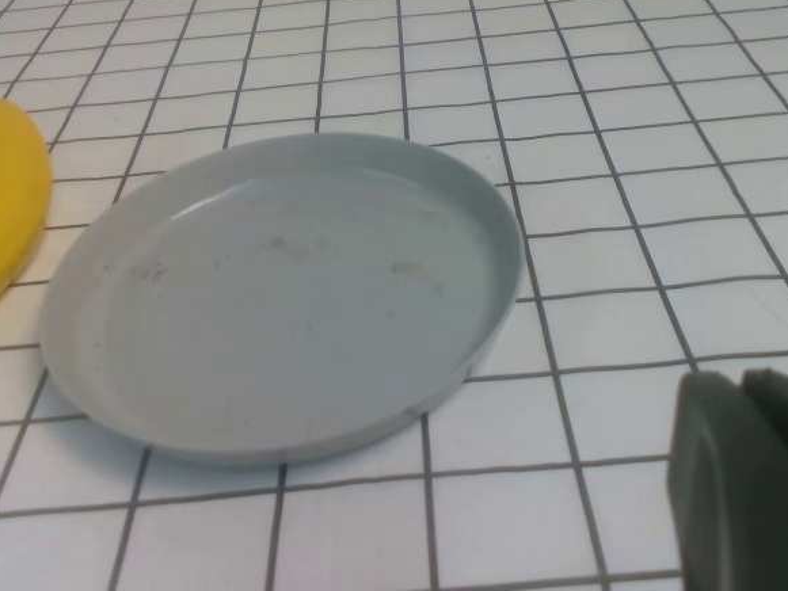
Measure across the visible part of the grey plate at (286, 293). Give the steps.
Physical size ≈ 18.3 cm
Edge pixels: (40, 341), (522, 260)
Size in pixels = √((522 - 40)² + (341 - 260)²) = 489 px
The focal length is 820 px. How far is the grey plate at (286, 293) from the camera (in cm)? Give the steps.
Depth = focal length · physical size / size in pixels = 820 · 18.3 / 489 = 30.7 cm
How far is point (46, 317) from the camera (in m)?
0.32
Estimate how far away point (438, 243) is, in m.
0.35
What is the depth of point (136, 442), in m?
0.27
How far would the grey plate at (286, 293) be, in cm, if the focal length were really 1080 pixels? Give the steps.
Depth = focal length · physical size / size in pixels = 1080 · 18.3 / 489 = 40.4 cm
